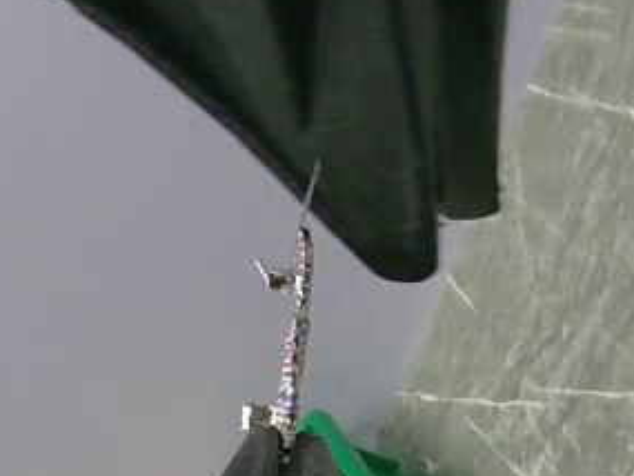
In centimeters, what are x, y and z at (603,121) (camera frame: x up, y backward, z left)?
(6.9, -53.2, -17.2)

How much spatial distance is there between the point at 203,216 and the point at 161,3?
1.454ft

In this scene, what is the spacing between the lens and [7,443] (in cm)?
56.0

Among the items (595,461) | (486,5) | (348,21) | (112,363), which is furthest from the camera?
(112,363)

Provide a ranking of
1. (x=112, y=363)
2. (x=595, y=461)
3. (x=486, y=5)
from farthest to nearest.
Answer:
(x=112, y=363)
(x=595, y=461)
(x=486, y=5)

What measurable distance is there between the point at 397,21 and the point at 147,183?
46.2cm

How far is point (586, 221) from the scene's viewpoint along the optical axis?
0.501m

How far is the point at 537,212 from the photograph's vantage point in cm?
55.6

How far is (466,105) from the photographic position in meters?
0.186

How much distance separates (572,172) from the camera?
0.538 metres

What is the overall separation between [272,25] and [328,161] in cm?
2.4

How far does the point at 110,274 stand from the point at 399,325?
21.0 cm

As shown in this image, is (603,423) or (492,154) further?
(603,423)

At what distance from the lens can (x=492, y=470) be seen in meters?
0.472

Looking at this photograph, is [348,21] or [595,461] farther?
[595,461]

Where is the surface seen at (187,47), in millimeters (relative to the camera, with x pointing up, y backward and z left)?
(32, -156, 22)

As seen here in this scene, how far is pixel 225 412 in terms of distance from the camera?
23.73 inches

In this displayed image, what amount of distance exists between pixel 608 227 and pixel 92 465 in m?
0.363

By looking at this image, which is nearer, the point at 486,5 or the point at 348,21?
the point at 348,21

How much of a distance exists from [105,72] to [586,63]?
310 mm

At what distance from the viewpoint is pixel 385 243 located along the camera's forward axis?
156 mm

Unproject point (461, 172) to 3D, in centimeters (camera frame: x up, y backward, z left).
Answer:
(1.4, -19.2, -3.1)

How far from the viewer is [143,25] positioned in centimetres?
15.5
